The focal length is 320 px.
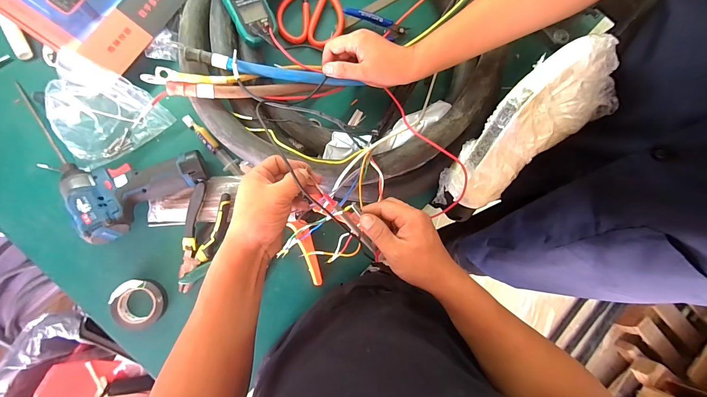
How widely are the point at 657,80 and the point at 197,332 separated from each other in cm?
53.6

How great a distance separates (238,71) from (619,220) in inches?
22.09

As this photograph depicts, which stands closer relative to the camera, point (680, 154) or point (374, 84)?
point (680, 154)

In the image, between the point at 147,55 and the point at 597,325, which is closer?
the point at 147,55

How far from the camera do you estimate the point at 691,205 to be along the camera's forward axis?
0.336m

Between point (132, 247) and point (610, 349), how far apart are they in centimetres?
202.6

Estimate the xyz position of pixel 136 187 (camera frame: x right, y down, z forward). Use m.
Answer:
(-0.316, -0.015, 0.466)

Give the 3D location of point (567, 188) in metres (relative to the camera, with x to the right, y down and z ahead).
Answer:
(0.309, -0.015, 0.463)

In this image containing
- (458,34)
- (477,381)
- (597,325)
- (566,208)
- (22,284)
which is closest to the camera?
(477,381)

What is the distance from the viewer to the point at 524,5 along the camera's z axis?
1.327 feet

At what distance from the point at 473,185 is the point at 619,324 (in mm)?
1607

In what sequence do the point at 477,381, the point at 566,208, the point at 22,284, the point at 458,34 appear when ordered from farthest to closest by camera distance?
the point at 22,284 > the point at 566,208 > the point at 458,34 > the point at 477,381

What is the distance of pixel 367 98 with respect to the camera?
56.9 cm

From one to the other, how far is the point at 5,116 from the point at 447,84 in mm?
732

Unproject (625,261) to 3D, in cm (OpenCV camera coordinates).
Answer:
(39.3, 9.1, 46.3)

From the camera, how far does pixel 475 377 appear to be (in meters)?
0.322

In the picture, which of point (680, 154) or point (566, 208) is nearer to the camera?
point (680, 154)

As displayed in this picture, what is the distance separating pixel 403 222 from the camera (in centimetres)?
34.9

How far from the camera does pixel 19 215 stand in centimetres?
48.6

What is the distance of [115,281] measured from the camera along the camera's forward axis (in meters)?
0.489

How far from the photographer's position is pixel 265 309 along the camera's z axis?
518 millimetres

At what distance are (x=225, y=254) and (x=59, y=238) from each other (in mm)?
359

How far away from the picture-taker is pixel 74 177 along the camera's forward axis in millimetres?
458
